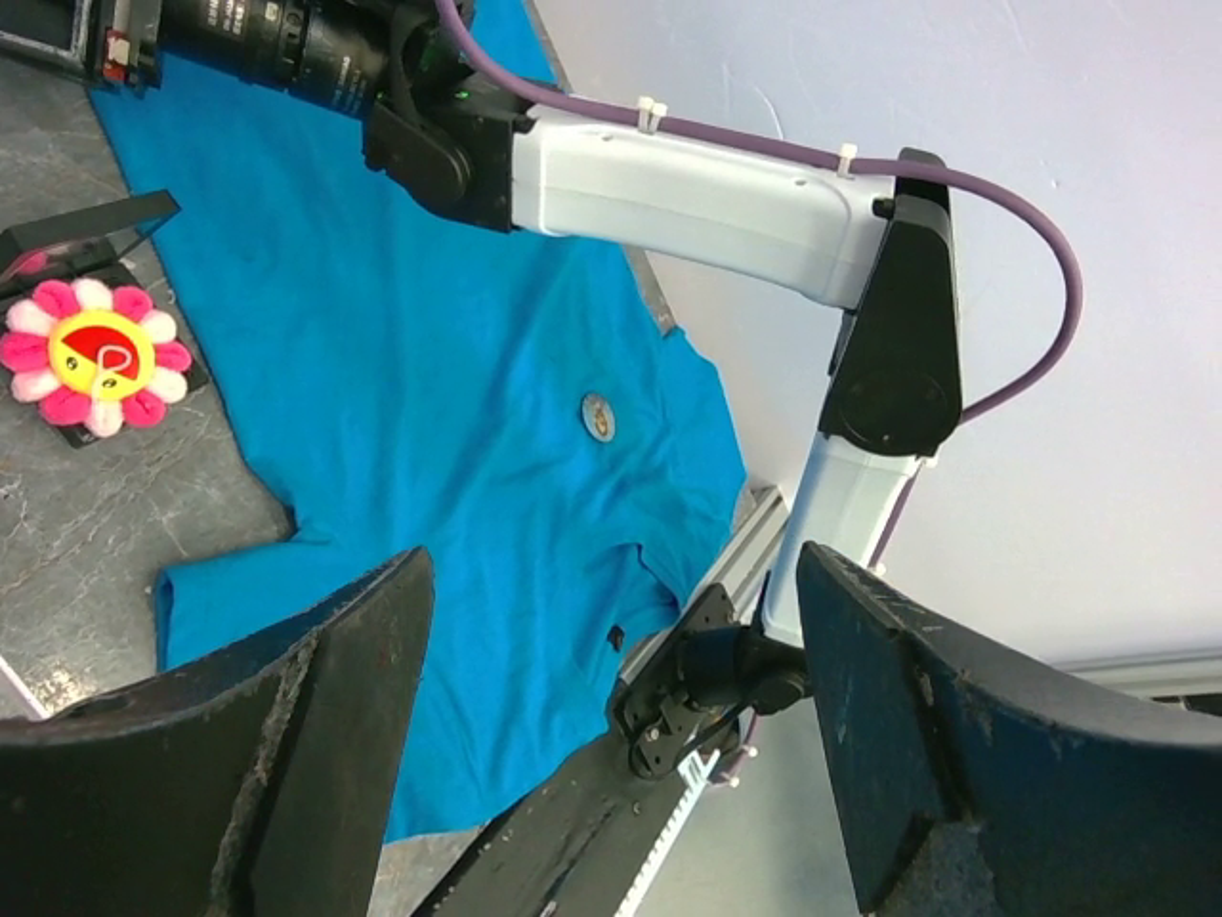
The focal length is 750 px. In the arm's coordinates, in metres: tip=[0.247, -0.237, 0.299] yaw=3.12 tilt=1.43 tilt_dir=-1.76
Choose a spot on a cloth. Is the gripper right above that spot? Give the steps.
Cloth: pixel (405, 362)
Going straight down, the gripper lands at: (109, 705)
Offset right in the image ≈ 0.111 m
Offset up in the image ≈ 0.232 m
Image right, in the arm's axes = (cos(yaw), sin(yaw)) = (cos(3.12), sin(3.12)) = (-1.000, 0.022)
Image up, in the arm's axes = (-sin(yaw), cos(yaw)) = (-0.022, -1.000)
Move = offset right · image right + offset up · image up = 0.111 · (-1.000, 0.022) + 0.232 · (-0.022, -1.000) = (-0.116, -0.230) m
Goal = tip + move = (0.247, -0.237) + (-0.116, -0.230) = (0.131, -0.467) m
Distance to move = √((-0.116)² + (-0.230)²) = 0.258 m
Lined up (within 0.02 m)? 0.258 ≥ 0.02, so no
